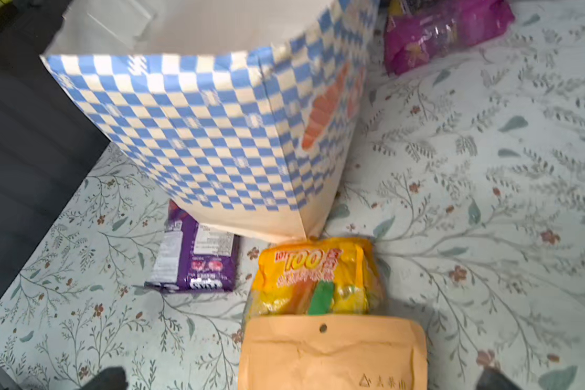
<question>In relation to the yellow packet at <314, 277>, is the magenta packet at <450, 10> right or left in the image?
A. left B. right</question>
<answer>B</answer>
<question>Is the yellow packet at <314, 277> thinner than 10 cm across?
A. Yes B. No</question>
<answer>A</answer>
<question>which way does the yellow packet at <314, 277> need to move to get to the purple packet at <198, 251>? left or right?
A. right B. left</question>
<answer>B</answer>
